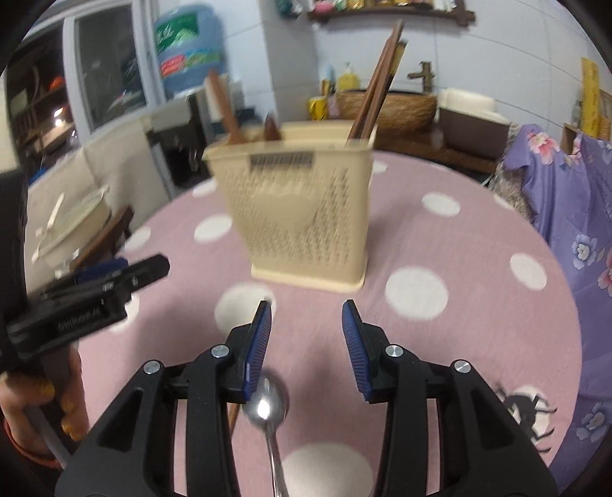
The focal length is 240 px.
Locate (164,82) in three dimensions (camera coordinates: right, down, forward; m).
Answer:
(-0.564, -0.656, 0.629)

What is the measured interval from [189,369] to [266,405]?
0.11 m

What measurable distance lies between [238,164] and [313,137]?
80 mm

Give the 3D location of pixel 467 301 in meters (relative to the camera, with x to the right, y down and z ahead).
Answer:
(0.173, 0.059, 0.205)

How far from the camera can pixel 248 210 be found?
207 mm

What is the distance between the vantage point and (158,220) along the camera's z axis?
431 mm

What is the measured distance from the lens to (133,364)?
18.7cm

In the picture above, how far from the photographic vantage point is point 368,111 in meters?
0.17

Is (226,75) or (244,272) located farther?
(226,75)

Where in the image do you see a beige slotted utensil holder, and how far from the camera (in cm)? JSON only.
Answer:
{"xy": [302, 214], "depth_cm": 19.1}

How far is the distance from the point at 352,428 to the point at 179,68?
104.7 centimetres

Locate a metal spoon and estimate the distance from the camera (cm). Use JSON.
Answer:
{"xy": [268, 405], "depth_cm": 14.8}

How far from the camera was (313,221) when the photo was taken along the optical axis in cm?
19.4

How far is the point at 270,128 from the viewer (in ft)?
0.67

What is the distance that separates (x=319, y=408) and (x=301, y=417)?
0.02 metres

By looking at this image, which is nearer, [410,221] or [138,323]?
[138,323]

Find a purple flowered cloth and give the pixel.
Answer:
(566, 214)

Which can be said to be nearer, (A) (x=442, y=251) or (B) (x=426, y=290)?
(B) (x=426, y=290)

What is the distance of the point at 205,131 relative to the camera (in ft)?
2.38

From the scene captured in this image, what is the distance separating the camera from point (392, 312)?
215 millimetres
